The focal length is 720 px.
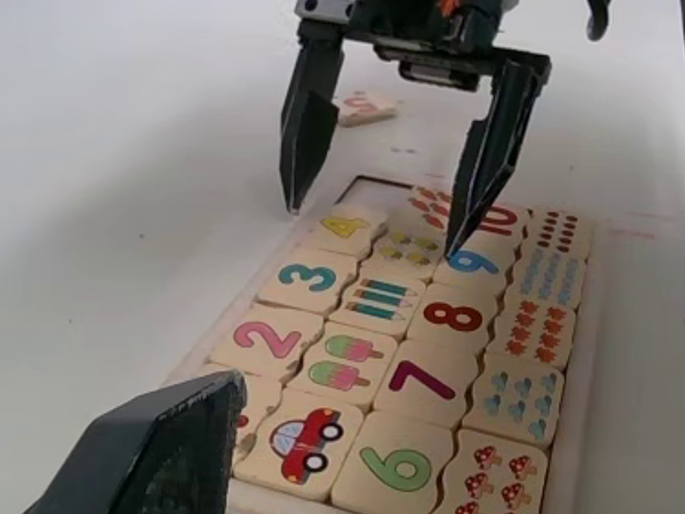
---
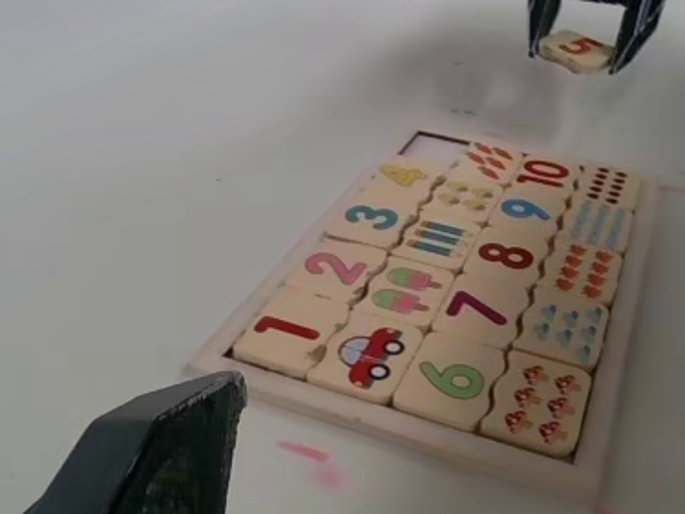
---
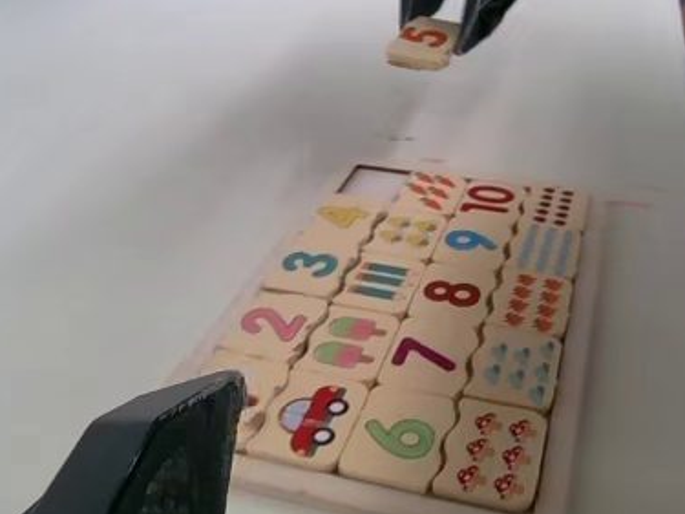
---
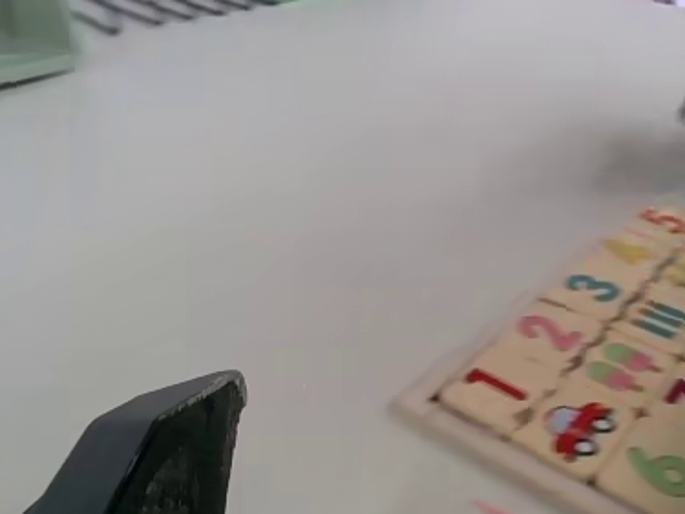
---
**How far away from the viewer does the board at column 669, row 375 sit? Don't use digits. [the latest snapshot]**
nine inches

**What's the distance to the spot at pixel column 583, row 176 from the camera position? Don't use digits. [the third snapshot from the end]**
thirteen inches

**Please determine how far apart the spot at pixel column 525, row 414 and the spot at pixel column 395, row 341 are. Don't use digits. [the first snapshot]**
two inches

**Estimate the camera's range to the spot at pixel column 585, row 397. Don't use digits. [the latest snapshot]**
nine inches

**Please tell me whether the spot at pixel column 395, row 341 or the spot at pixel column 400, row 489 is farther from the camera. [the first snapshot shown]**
the spot at pixel column 395, row 341

